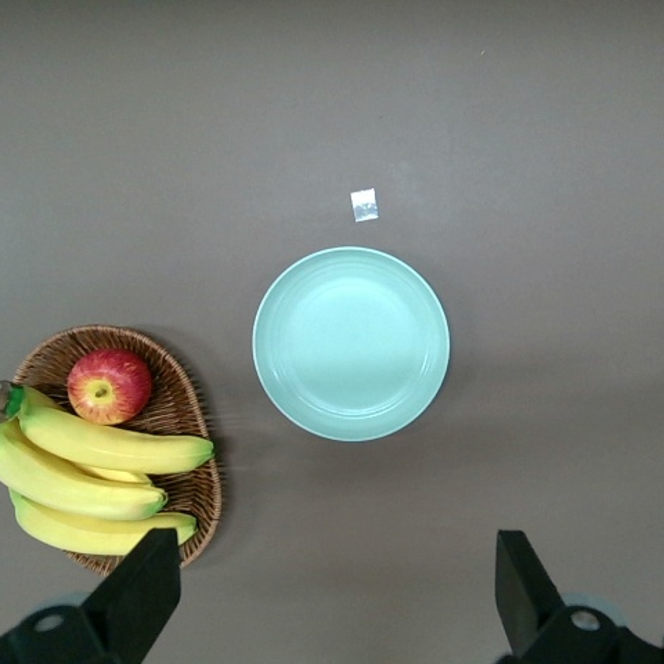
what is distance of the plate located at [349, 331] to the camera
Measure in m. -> 0.557 meters
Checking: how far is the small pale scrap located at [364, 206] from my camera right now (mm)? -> 544 millimeters
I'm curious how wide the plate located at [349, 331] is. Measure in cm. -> 19.8 centimeters
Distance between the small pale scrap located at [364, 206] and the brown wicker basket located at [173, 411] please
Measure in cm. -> 29.6 centimeters
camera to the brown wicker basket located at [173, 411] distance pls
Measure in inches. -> 22.6 inches
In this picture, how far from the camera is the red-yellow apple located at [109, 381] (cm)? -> 51.0 centimeters
